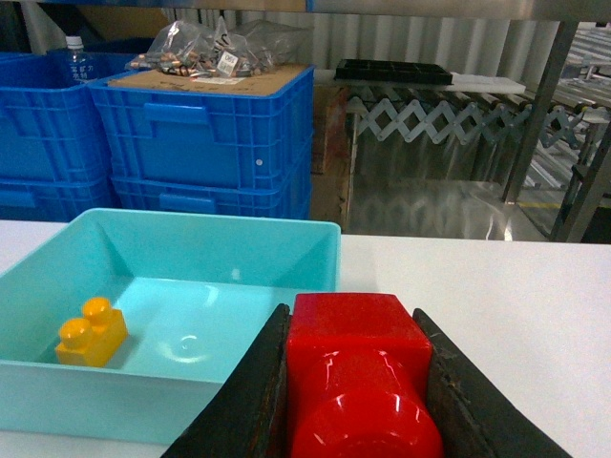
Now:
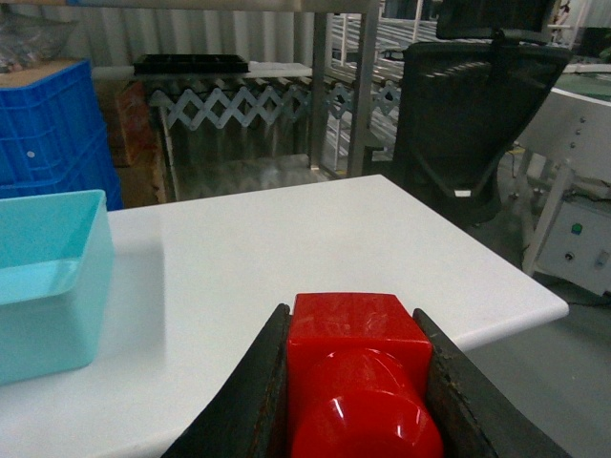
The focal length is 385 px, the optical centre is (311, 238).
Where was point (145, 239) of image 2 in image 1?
[360, 280]
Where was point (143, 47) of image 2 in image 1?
[343, 51]
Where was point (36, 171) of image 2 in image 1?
[259, 179]
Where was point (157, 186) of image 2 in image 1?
[343, 198]
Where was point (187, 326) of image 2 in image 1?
hidden
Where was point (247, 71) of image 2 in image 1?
[450, 83]
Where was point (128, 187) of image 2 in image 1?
[316, 195]
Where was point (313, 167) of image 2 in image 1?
[508, 201]
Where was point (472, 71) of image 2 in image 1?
out of view
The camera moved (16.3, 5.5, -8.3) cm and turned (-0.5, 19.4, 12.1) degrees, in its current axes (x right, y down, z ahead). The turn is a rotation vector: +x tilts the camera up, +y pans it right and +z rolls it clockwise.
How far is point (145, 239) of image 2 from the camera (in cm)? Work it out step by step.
Match in image 1: (360, 280)
Lens distortion: small
With the camera's turn undone = (360, 280) rotated by (0.5, -19.4, -12.1) degrees = (237, 280)
Disparity in x = 237 - 145 = 92 px
Pixels from centre = 237 - 311 = -74 px
Depth = (focal length · move right - pixels from centre · move ahead) / disparity = (385 · 16.3 - (-74) · (-8.3)) / 92 = (6275.5 - 614.2) / 92 = 5661.3 / 92 = 61.5 cm
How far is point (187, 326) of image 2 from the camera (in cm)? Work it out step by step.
Match in image 1: hidden, so can't triangulate
Depth by eye ≈ 45.4 cm
